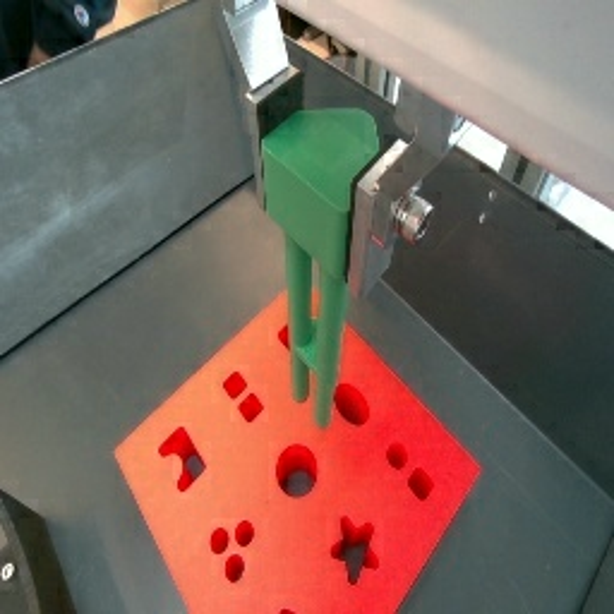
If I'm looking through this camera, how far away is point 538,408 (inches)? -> 14.8
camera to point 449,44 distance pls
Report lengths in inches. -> 2.8
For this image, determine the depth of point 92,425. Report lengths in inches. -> 15.6
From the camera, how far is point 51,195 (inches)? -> 18.1
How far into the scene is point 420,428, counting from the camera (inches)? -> 13.2
